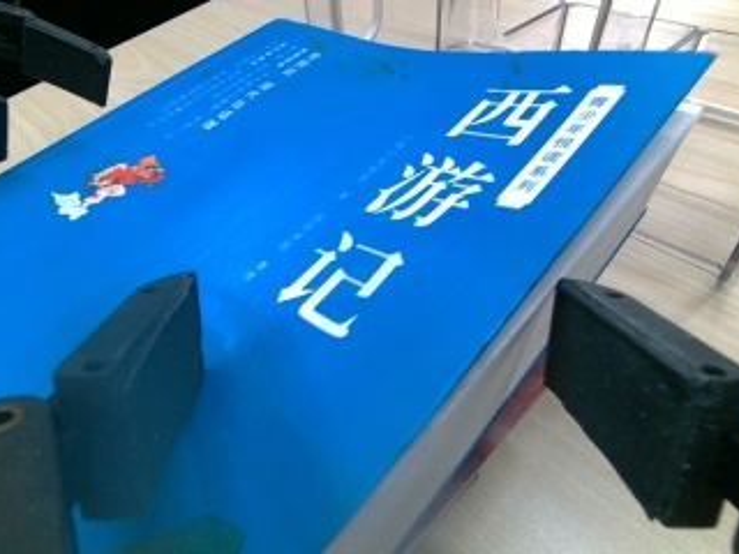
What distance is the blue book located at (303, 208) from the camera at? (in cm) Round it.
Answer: 13 centimetres
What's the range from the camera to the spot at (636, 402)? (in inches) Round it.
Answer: 3 inches
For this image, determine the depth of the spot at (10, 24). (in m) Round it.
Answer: 0.19 metres
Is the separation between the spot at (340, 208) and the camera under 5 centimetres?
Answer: No
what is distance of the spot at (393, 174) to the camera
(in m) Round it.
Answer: 0.14 metres
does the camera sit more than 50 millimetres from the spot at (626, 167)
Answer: Yes
